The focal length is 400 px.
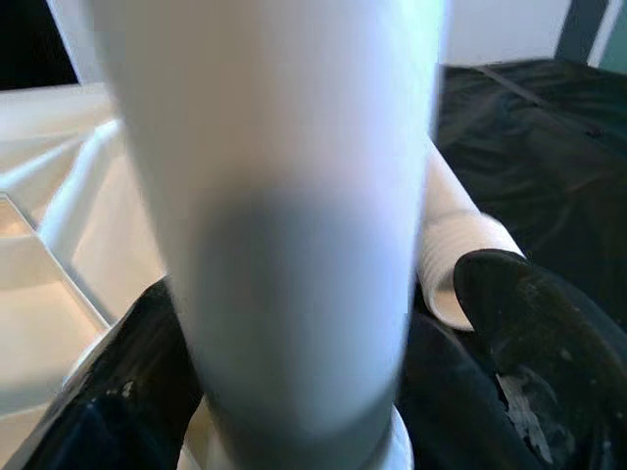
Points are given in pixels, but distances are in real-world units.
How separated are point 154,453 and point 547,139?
0.37m

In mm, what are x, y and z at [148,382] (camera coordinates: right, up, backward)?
(-25, -23, -60)

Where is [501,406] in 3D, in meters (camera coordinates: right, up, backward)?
(0.040, -0.037, -0.083)

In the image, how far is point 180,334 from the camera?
0.217ft

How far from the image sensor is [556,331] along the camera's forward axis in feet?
0.21

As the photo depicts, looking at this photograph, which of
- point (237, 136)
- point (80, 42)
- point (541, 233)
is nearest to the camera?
point (237, 136)

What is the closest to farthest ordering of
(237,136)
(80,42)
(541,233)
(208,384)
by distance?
(237,136)
(208,384)
(541,233)
(80,42)

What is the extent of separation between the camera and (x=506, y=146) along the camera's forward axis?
32.0 cm

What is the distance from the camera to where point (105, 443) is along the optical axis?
0.06 m

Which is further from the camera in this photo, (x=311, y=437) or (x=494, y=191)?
(x=494, y=191)

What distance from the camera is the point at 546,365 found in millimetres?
65

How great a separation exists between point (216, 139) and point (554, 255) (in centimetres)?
20.3

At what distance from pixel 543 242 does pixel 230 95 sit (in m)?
0.21

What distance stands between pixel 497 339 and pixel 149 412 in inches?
2.46

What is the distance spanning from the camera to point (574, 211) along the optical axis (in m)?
0.23

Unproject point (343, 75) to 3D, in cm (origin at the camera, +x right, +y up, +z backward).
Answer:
(0.3, 1.7, -4.4)

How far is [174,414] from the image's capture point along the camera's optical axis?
66 mm

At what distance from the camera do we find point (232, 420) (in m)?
0.07

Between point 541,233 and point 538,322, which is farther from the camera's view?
point 541,233

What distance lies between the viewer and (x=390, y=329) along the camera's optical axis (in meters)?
0.07

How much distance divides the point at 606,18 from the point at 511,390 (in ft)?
2.30

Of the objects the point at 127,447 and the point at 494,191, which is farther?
the point at 494,191
